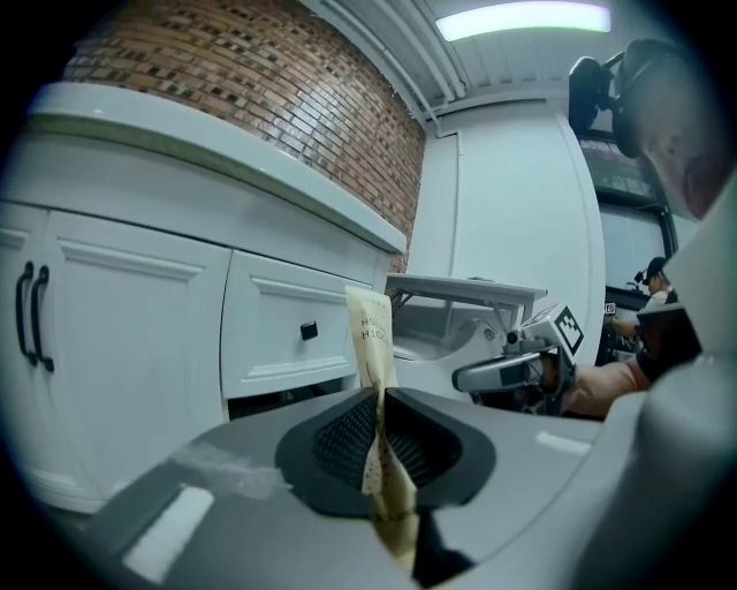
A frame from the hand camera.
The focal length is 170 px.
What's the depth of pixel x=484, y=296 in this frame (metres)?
Roughly 0.567 m.
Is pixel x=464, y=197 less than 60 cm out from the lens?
no
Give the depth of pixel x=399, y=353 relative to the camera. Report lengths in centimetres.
Approximately 66.9 cm.
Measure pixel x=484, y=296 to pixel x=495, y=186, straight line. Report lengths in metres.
I'd say 1.102 m.
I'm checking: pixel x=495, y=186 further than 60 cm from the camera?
yes
